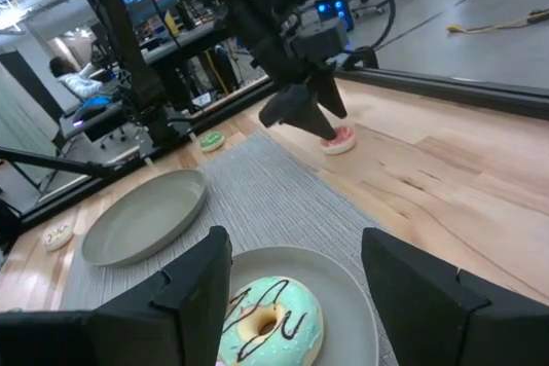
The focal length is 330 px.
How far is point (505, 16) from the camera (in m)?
2.698
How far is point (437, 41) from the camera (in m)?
2.859
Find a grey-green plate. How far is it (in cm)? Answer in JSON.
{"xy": [148, 217], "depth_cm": 49.2}
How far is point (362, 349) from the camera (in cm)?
21.8
